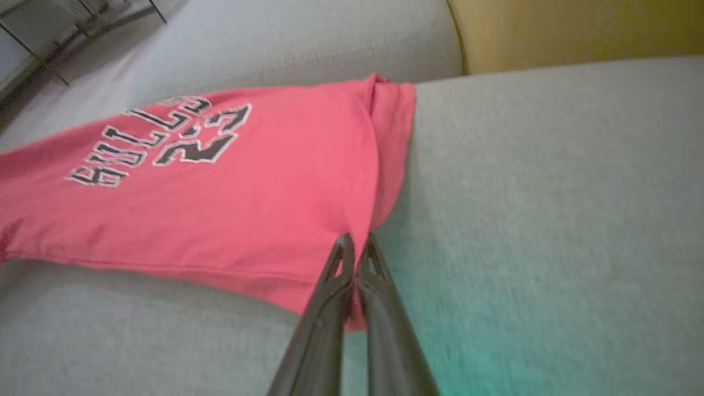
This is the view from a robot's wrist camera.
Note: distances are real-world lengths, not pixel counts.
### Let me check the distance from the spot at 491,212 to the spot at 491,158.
4.0 centimetres.

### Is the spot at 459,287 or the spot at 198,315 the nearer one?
The spot at 459,287.

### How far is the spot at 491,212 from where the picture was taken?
14.1 centimetres.

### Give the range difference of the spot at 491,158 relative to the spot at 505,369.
5.6 centimetres.

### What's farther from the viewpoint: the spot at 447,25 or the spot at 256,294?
The spot at 447,25.

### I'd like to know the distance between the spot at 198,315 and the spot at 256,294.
3.9 centimetres.

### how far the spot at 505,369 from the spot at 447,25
42.2 centimetres.

